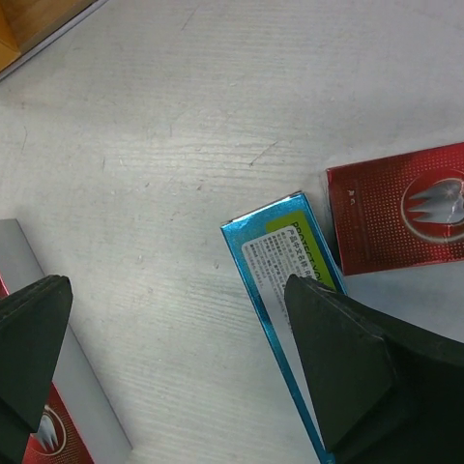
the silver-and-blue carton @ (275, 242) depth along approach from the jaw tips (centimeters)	4.0
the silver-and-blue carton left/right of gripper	right
